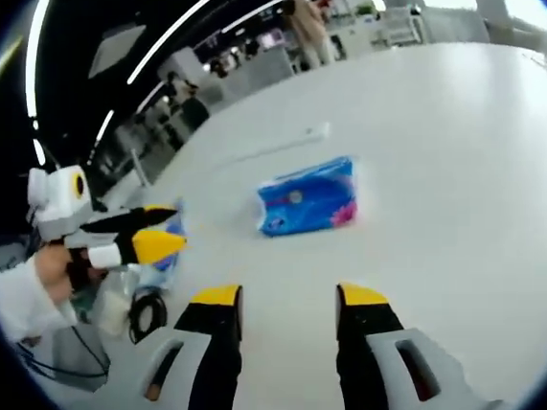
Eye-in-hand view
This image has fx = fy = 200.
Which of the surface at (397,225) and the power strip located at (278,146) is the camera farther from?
The power strip located at (278,146).
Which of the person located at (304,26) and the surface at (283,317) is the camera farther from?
The person located at (304,26).
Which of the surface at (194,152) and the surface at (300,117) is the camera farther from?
The surface at (194,152).
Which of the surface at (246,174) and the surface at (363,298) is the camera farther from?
The surface at (246,174).
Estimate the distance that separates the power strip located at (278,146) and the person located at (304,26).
2.415 m.
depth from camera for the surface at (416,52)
0.435 m.
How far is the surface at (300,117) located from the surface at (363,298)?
0.447 m.
